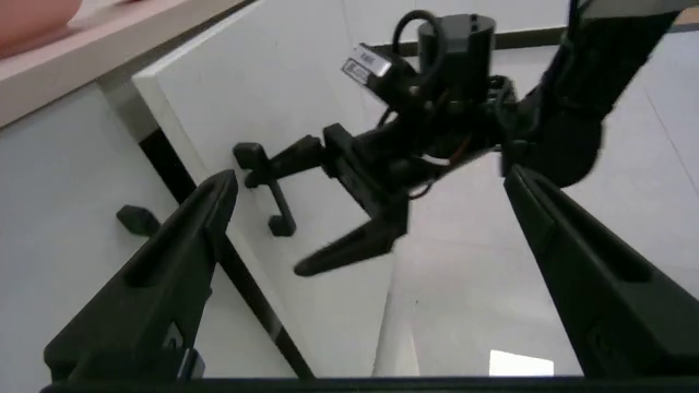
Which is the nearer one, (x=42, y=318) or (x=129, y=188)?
(x=42, y=318)

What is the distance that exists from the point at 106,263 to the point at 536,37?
1737 mm

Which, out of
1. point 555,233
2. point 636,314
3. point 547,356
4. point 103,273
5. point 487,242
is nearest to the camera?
point 636,314

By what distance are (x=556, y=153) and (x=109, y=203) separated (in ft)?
1.111

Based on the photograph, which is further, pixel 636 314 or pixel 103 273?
pixel 103 273

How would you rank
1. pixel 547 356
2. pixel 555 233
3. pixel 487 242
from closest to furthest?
1. pixel 555 233
2. pixel 547 356
3. pixel 487 242

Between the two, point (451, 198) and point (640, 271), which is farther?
point (451, 198)

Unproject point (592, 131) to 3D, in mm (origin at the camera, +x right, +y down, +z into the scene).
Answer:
(184, -53, 267)

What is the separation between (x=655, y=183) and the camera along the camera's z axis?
38.84 inches

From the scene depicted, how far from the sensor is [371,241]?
26.1 centimetres

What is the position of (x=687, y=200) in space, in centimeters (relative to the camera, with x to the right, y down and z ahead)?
(88.9, -0.5, 92.7)

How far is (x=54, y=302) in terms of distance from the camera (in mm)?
228

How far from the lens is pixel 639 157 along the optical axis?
106.7 centimetres

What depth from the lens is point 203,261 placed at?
10.2 cm

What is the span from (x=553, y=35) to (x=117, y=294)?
5.973 feet

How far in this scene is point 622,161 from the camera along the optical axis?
3.519 ft

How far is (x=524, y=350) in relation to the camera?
2.503ft

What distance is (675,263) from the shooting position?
817 millimetres

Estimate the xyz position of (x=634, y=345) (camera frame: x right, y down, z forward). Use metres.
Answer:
(0.059, 0.029, 0.073)

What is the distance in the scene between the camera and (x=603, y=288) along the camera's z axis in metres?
0.082

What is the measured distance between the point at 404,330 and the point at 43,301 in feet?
2.488

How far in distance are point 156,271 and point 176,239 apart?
12 mm

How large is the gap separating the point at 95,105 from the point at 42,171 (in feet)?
0.182
